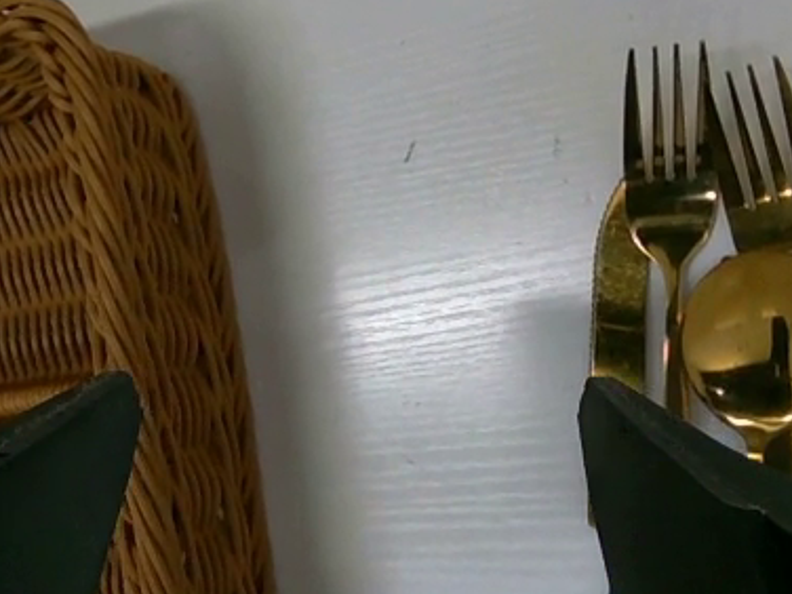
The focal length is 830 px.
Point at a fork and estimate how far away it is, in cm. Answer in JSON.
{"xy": [670, 186], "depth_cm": 22.4}
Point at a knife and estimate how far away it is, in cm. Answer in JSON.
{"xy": [618, 262], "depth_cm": 23.2}
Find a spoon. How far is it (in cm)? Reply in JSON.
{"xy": [763, 323], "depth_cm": 21.2}
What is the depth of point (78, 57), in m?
0.24
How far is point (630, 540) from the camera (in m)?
0.12
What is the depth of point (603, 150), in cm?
23.4
